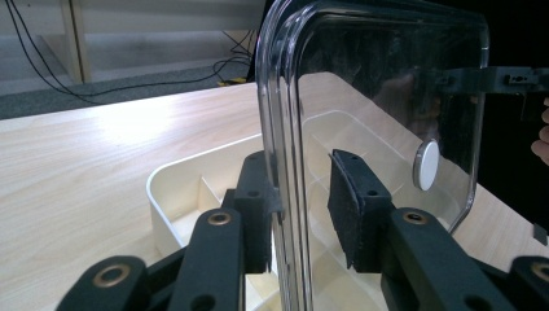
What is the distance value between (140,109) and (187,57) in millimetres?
1561

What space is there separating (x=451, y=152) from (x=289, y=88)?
26.8 centimetres

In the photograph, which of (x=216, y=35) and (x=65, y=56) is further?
(x=216, y=35)

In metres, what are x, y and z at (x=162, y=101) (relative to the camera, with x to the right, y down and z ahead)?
(-0.163, -0.078, 0.411)

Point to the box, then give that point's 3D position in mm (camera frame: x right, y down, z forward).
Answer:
(188, 172), at (-78, 17, 257)

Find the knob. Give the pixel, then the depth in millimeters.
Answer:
(426, 163), 246 millimeters

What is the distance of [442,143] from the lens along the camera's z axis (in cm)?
27.0

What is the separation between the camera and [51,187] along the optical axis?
0.270 meters

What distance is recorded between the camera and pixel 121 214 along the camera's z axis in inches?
10.72

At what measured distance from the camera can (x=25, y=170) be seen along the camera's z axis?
274 millimetres

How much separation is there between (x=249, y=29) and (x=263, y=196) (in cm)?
186.9

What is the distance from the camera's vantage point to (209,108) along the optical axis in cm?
43.4

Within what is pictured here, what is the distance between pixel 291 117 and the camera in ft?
0.277

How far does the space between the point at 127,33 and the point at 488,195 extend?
59.49 inches

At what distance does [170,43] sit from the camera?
6.029ft

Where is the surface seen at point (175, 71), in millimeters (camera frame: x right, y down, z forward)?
(-588, -500, 1681)

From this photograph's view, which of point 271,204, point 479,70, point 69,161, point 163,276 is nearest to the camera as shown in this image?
point 163,276

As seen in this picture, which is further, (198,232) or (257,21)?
(257,21)

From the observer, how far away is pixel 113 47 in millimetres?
1608
